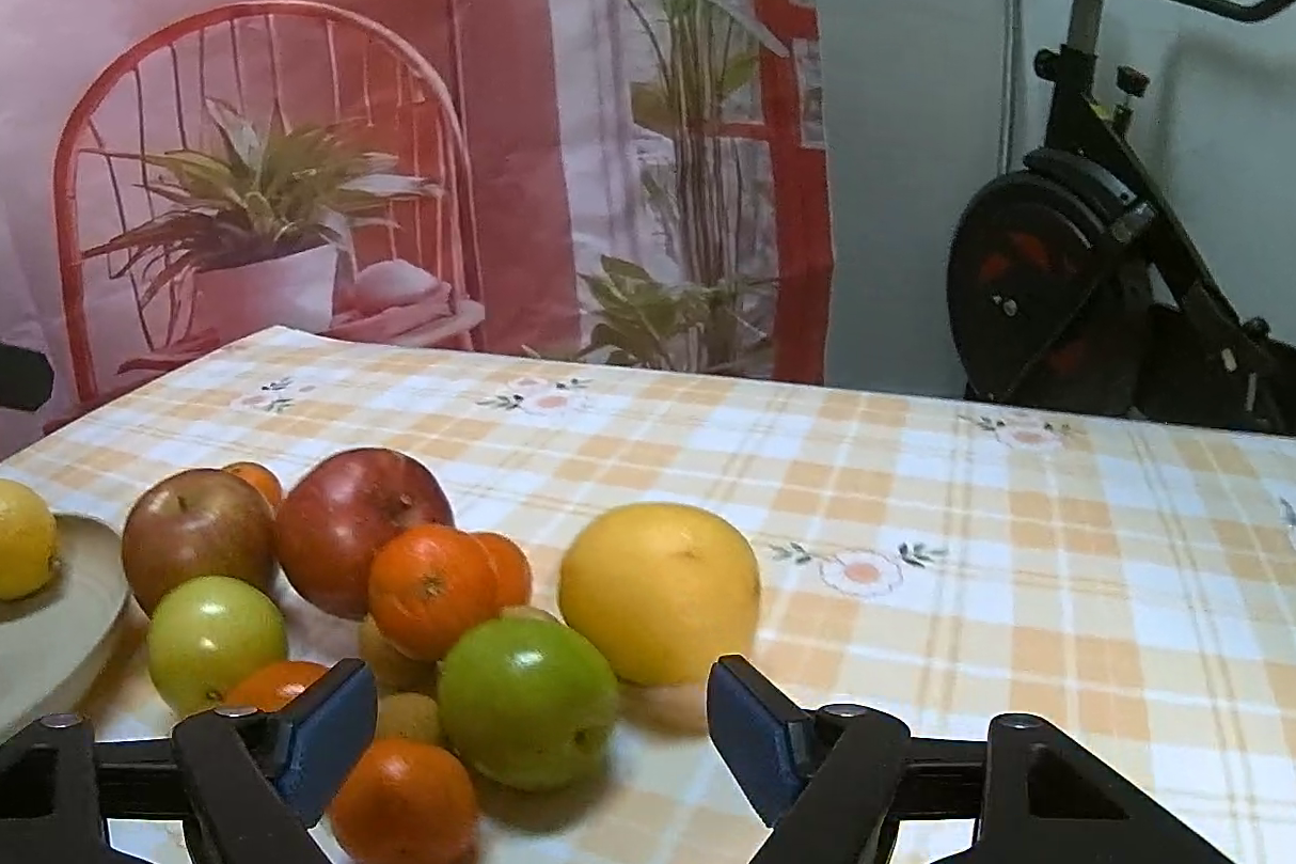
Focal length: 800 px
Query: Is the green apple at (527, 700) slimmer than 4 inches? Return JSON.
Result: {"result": true}
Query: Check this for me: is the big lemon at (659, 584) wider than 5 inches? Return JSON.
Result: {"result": false}
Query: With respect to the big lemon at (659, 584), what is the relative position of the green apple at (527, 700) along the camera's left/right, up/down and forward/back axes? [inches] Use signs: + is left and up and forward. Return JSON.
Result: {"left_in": 1.4, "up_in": -1.0, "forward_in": -0.8}
